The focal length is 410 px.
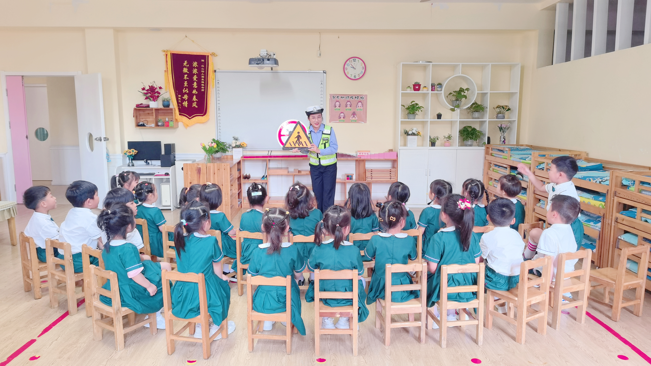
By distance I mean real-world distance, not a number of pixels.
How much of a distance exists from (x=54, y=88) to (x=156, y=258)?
6.48 metres

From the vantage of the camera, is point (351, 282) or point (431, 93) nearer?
point (351, 282)

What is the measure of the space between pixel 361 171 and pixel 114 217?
4.64 metres

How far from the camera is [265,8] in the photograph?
6.02 m

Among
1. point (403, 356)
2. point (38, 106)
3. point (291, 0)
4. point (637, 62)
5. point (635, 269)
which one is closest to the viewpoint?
point (403, 356)

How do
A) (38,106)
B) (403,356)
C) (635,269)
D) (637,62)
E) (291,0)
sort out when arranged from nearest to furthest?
1. (403,356)
2. (635,269)
3. (637,62)
4. (291,0)
5. (38,106)

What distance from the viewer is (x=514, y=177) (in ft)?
11.2

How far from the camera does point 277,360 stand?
243 centimetres

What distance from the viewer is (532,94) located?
20.4ft

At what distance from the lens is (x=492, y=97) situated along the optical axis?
21.7 ft

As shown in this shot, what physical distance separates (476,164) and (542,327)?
4.02m

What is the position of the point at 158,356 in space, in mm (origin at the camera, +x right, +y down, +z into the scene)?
(-999, 1041, 2471)

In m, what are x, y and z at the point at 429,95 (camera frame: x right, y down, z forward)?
(1.58, -1.33, 6.29)

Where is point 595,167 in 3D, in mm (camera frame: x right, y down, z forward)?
(2751, -158, 4203)

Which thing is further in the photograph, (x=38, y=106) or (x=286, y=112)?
(x=38, y=106)

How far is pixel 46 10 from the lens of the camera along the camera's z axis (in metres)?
5.91

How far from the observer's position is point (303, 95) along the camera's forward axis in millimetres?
6582

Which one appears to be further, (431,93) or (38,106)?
(38,106)

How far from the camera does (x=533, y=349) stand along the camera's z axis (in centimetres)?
252

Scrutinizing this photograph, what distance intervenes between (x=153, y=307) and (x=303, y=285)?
1091 mm

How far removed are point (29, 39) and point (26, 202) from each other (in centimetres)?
445

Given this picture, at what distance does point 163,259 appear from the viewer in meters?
3.32

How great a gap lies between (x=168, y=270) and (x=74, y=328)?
0.71 m
